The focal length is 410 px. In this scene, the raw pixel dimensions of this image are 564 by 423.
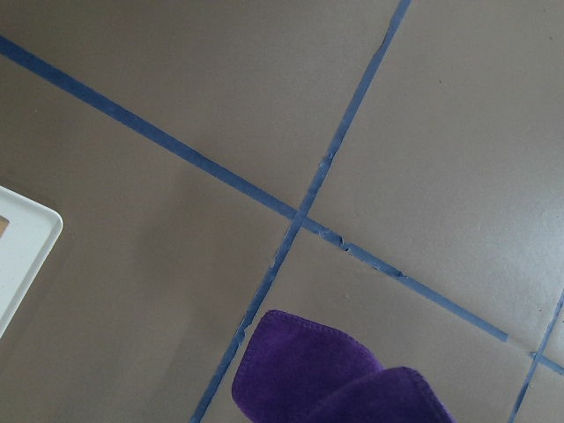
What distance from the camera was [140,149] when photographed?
293mm

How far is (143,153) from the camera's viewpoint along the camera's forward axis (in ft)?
0.966

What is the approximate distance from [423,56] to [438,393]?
1.164ft

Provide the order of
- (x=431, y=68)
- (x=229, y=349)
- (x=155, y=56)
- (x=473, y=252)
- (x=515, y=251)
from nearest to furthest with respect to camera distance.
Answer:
(x=155, y=56) → (x=229, y=349) → (x=431, y=68) → (x=473, y=252) → (x=515, y=251)

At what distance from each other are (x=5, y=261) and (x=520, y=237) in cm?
50.7

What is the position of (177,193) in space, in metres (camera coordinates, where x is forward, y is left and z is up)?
(0.308, 0.079, 0.015)

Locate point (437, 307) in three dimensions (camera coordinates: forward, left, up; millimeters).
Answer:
(435, -165, -99)

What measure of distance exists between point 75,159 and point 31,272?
0.267 ft

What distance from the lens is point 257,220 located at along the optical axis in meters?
0.337

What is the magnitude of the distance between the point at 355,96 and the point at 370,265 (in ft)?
0.516

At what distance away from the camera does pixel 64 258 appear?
0.920 feet

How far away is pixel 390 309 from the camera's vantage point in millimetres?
408

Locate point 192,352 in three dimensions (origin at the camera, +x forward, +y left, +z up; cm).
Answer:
(32.7, 7.2, -11.0)

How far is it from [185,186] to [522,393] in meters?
0.496

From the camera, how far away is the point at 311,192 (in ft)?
1.167

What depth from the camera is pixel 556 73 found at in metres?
0.476

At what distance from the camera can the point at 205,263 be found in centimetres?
32.3

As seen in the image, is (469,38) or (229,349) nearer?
(229,349)

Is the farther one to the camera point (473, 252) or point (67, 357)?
point (473, 252)

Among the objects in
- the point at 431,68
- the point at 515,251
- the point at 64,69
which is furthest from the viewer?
the point at 515,251

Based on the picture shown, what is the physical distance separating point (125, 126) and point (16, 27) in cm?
8.5

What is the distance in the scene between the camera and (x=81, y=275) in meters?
0.286

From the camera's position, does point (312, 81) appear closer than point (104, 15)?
No
